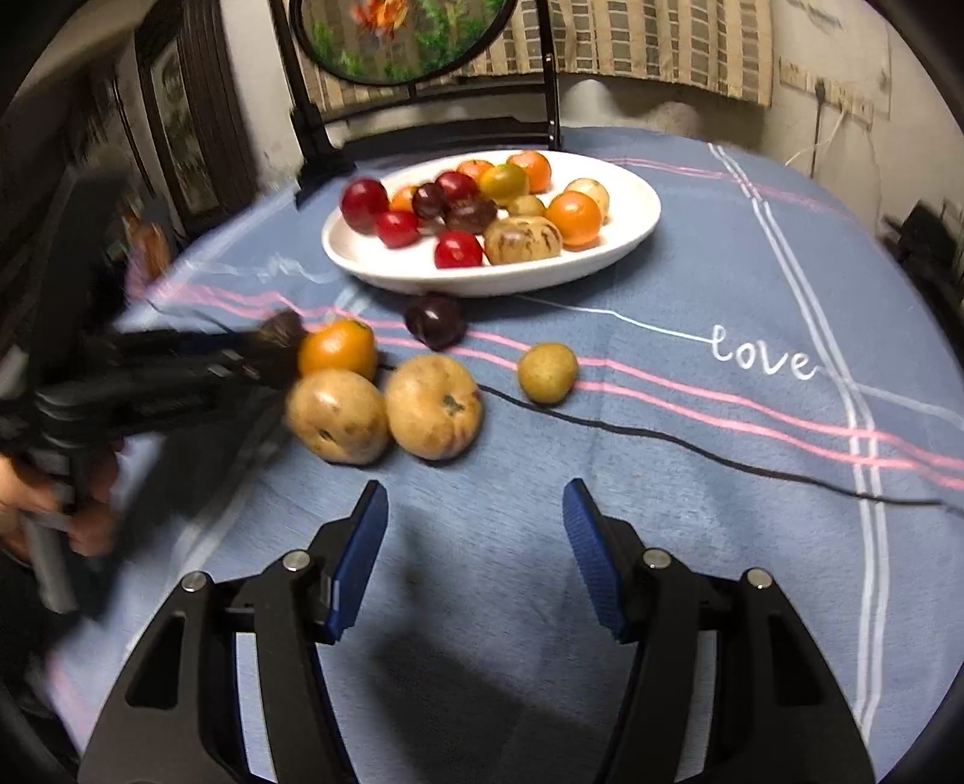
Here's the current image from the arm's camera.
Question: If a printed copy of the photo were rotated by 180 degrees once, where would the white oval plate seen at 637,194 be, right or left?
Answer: Left

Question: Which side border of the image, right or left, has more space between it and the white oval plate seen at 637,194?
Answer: Left

